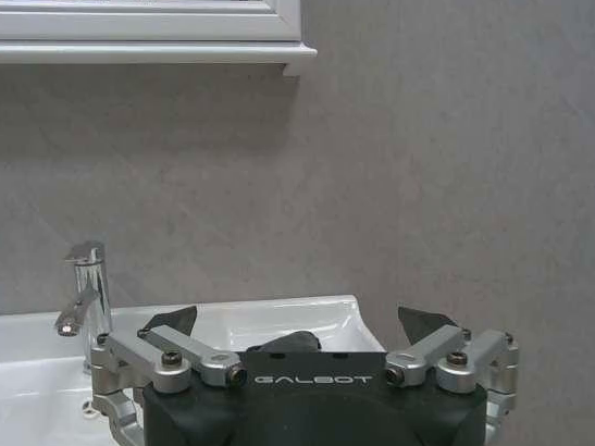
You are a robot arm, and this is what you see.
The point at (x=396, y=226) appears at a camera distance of 69 cm.
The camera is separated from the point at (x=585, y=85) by 69 cm.
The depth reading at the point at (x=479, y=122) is 68 cm.
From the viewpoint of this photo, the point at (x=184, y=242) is 64 cm away.
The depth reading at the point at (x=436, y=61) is 65 cm.
